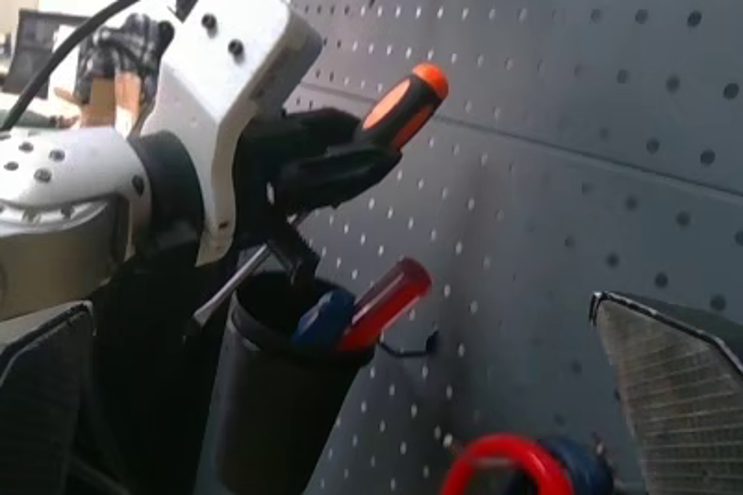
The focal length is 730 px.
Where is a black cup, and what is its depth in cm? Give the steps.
Location: (278, 427)
Edge pixels: (218, 377), (341, 402)
Size in the image = √((341 − 218)² + (402 − 377)²) = 126 px
True size ≈ 6.9 cm
Distance = focal length × true size / size in the image = 730 × 6.9 / 126 = 40.0 cm
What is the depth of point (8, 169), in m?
0.25
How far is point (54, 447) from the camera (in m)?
0.09
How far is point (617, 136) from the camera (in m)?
0.29
